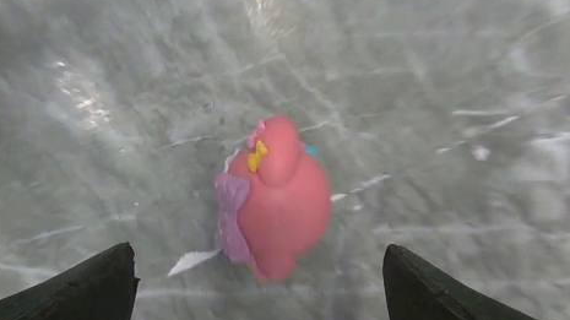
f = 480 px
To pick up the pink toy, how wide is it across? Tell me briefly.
In reality, the pink toy is 3.9 centimetres wide.

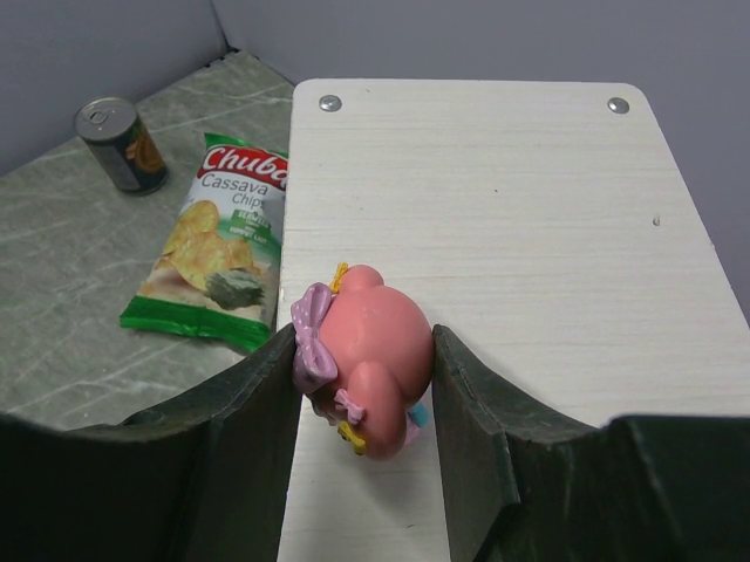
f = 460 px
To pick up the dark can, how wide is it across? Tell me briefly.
In reality, the dark can is 7.0 centimetres wide.

